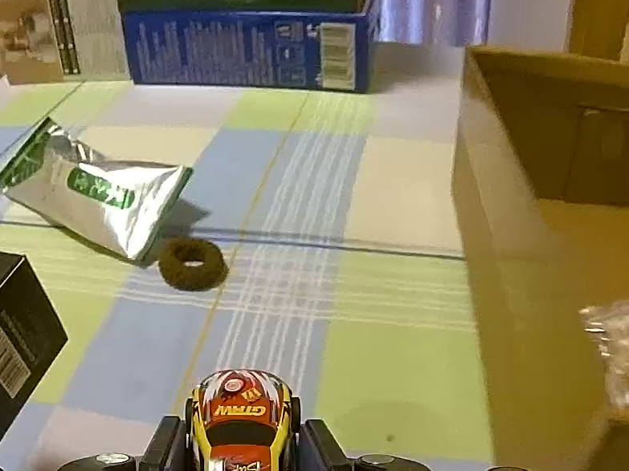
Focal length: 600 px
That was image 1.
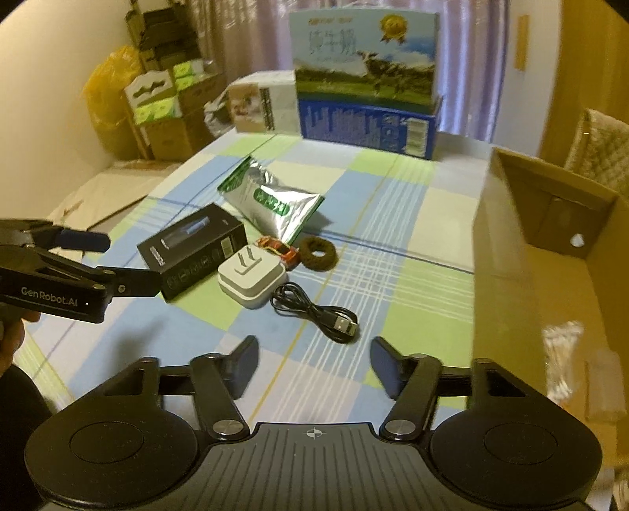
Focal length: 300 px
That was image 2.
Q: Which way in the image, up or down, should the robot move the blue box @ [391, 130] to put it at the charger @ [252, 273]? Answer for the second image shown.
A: down
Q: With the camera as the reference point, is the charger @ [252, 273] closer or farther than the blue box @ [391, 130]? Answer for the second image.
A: closer
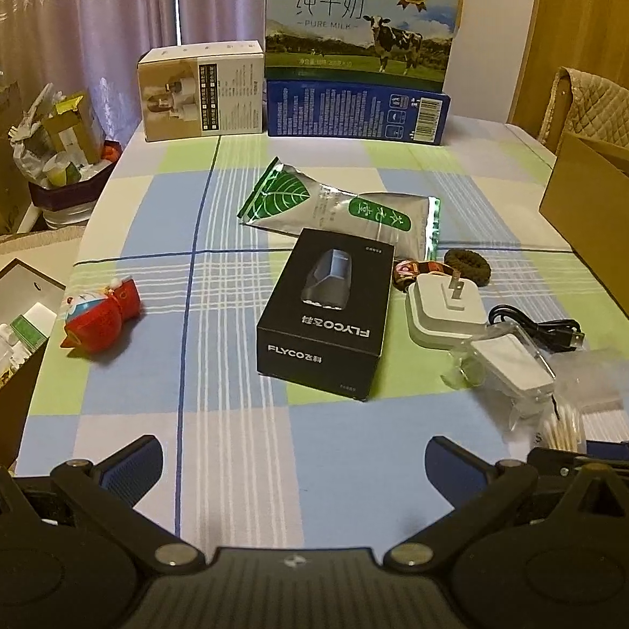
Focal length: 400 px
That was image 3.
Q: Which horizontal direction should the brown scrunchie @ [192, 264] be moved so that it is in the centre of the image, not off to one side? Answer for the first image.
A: right
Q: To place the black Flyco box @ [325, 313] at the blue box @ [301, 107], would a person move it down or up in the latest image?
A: up
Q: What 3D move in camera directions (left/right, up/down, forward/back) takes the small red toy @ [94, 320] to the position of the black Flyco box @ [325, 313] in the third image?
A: right 6 inches, up 0 inches, back 0 inches
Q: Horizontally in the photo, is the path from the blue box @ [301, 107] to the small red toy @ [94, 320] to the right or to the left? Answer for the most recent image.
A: left
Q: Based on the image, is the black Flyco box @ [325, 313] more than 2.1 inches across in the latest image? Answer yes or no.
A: yes
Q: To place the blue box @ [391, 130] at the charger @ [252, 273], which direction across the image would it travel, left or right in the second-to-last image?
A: left
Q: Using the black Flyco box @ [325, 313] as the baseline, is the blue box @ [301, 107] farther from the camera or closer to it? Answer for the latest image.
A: farther
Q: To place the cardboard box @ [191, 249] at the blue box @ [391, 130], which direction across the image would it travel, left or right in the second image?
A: right
